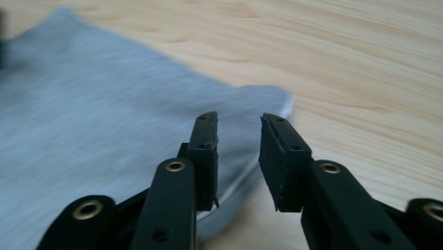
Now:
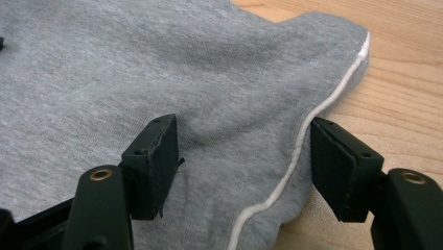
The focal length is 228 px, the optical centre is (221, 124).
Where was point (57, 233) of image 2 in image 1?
on the gripper
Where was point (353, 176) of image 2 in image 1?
on the gripper
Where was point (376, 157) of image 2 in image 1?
on the gripper
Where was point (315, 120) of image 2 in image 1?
on the gripper
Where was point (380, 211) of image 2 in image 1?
on the gripper
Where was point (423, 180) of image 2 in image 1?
on the gripper
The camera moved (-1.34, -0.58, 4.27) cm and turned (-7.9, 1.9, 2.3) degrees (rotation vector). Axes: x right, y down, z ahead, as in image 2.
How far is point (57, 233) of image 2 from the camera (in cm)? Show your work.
Match in image 1: it moves with the camera, so can't triangulate
Depth ≈ 5.8 cm
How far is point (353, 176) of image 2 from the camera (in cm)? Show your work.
Match in image 1: it moves with the camera, so can't triangulate
Depth ≈ 6.5 cm
